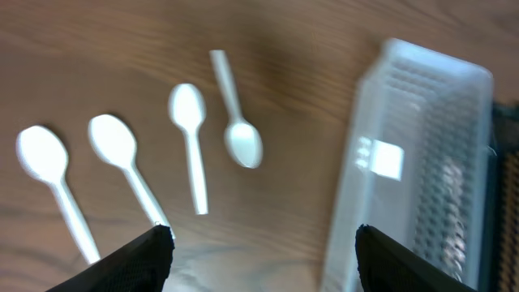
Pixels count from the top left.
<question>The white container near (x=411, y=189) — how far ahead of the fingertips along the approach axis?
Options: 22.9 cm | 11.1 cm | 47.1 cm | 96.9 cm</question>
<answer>22.9 cm</answer>
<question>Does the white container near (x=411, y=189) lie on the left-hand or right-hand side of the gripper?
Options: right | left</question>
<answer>right</answer>
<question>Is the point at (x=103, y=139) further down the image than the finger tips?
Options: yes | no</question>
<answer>no</answer>
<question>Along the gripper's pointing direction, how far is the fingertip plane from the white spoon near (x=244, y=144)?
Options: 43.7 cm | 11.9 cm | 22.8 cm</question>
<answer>22.8 cm</answer>
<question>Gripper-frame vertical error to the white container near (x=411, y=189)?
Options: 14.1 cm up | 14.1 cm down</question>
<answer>14.1 cm down</answer>
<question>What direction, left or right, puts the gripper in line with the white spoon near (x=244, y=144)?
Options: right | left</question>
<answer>left</answer>
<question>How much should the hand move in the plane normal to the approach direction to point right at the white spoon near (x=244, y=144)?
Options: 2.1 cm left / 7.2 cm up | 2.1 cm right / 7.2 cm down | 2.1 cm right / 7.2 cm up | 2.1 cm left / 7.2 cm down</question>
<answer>2.1 cm left / 7.2 cm down</answer>
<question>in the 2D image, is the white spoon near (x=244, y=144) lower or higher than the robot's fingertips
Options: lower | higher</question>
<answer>higher</answer>
